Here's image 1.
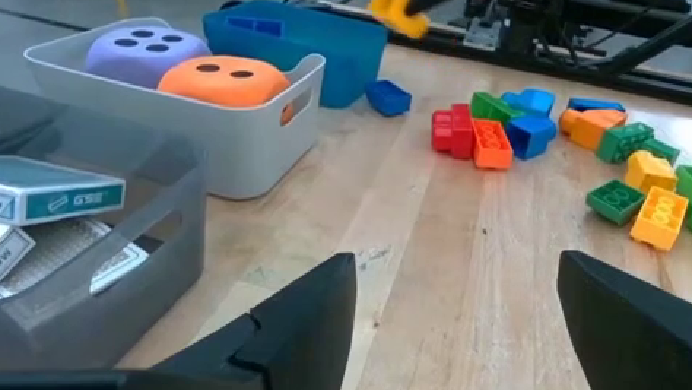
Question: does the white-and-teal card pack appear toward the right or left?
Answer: left

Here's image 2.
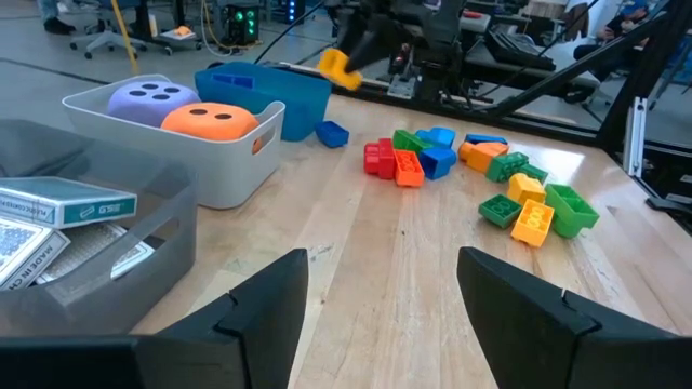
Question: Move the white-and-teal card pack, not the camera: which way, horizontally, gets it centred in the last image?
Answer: right

